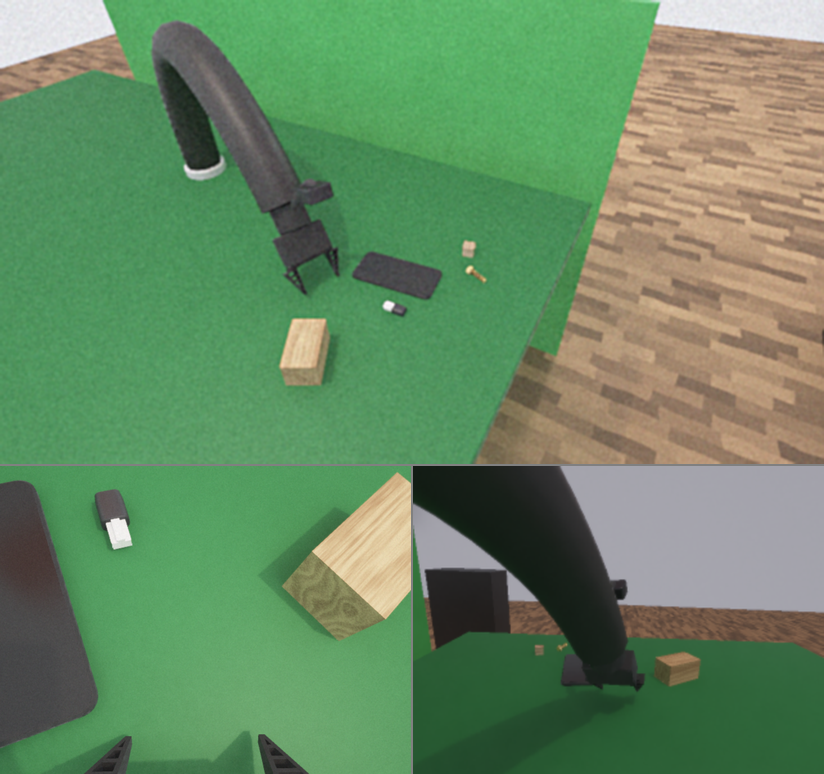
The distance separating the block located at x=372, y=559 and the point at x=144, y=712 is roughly 0.15m.
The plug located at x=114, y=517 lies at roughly 0.19m from the camera.
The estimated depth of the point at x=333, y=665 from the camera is 0.19m.
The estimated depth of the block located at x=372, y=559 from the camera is 0.17m.
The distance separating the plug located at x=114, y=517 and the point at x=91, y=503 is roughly 0.03m.
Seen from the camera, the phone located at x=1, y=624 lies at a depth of 0.17m.
